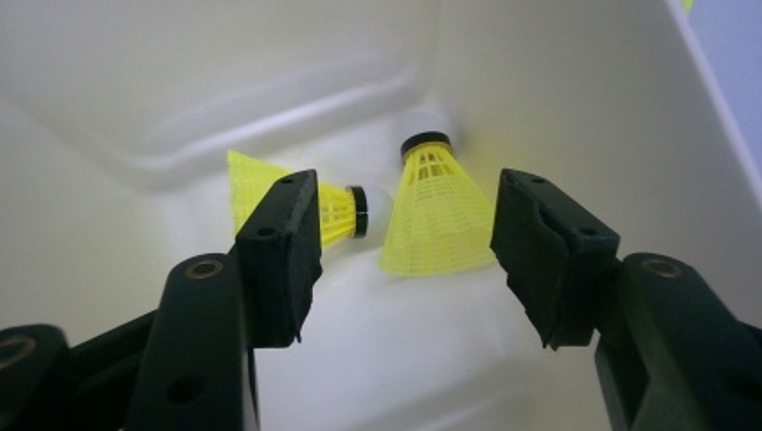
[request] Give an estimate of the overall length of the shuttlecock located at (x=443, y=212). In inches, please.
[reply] 2.9 in
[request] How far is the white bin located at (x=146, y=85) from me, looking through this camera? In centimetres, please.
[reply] 18.6 cm
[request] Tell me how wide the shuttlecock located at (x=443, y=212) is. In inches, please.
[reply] 1.6 in
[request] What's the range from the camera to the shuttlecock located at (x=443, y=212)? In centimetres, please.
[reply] 17.0 cm
